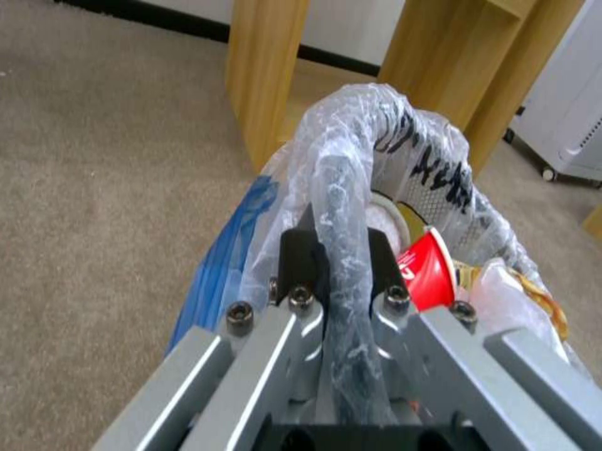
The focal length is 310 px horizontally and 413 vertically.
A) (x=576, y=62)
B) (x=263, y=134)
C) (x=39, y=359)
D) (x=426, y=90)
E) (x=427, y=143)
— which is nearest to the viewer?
(x=427, y=143)

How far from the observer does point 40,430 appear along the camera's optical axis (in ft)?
1.001

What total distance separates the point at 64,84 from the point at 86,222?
0.338 metres

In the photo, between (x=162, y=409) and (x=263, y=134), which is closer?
(x=162, y=409)

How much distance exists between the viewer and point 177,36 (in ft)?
3.190

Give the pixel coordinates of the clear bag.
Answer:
[388,144]

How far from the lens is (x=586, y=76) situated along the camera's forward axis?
124.9 cm

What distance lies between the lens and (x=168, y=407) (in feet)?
0.210

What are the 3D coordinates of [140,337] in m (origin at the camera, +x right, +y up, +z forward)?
(-0.213, -0.112, 0.392)

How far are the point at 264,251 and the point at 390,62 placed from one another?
105.9 cm

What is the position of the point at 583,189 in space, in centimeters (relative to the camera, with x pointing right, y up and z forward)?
(140.5, 13.0, 148.6)

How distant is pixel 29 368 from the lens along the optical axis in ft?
1.091

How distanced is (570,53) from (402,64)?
0.890 metres

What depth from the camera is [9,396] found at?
31.3cm

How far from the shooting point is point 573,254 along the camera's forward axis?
0.995 meters

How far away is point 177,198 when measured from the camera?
55.9 centimetres

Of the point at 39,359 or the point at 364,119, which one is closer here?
the point at 364,119

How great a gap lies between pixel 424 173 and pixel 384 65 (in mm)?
983
